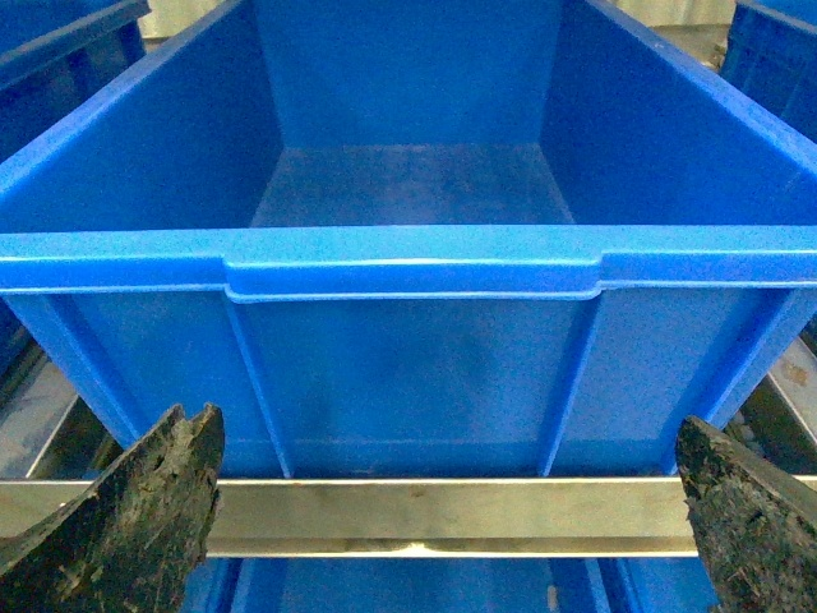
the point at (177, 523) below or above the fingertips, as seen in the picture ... below
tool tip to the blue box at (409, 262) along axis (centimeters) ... 6.4
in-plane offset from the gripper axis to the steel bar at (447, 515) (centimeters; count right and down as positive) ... 1.2, 15.6
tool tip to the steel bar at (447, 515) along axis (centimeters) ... 10.1
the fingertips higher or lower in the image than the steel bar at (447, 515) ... higher
